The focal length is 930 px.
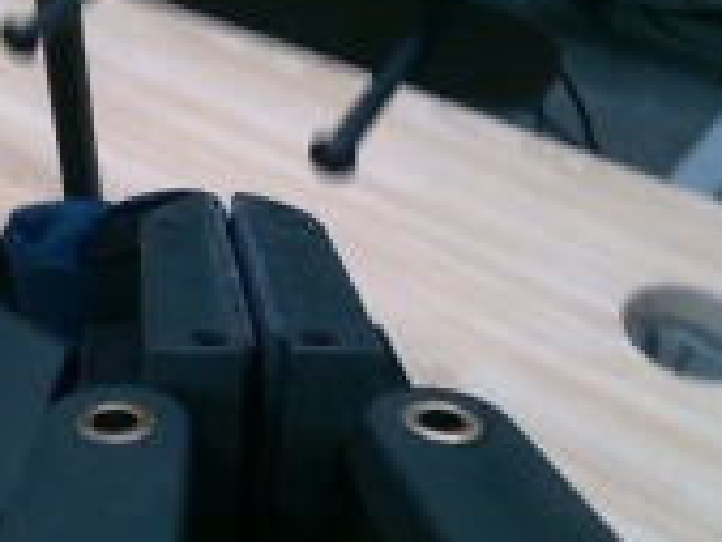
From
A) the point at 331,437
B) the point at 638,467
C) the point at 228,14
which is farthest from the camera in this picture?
the point at 638,467

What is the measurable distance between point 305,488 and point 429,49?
119 mm

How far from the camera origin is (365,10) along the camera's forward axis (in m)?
0.18

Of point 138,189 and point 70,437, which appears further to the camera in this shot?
point 138,189

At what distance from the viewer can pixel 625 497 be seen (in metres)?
0.33

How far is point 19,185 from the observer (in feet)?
1.35

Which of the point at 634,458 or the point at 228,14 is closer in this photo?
the point at 228,14

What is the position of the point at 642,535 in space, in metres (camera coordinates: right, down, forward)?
(0.085, 0.083, 0.322)

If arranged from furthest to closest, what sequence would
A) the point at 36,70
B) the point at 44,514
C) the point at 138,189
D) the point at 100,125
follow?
the point at 36,70, the point at 100,125, the point at 138,189, the point at 44,514

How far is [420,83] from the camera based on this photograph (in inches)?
7.45

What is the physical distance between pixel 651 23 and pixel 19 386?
174.7 cm

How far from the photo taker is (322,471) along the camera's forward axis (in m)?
0.08

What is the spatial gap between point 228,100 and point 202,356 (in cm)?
41.1

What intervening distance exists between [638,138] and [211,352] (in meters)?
1.61

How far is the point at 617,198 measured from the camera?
17.50 inches

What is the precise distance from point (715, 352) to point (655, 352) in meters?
0.02

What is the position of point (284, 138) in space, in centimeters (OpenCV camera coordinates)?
(-3.8, -6.4, 45.3)

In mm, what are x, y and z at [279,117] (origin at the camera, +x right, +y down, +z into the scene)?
(-41, -77, 466)

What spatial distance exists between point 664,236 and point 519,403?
11.9 cm

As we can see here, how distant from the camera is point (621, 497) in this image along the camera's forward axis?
1.085 ft

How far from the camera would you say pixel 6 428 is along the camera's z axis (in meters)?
0.31

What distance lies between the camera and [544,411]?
0.35 meters
